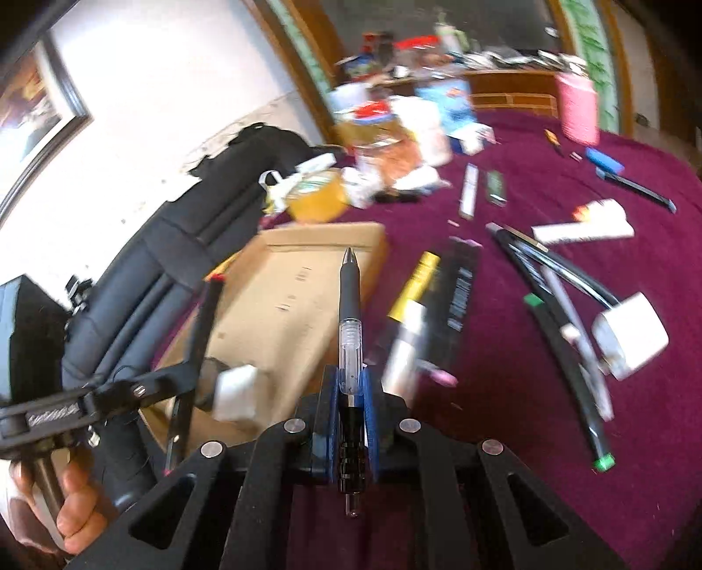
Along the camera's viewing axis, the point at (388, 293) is 10.5 inches out.
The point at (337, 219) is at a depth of 15.8 inches.
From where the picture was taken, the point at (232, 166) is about 44.8 inches away.
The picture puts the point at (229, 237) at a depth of 44.8 inches.
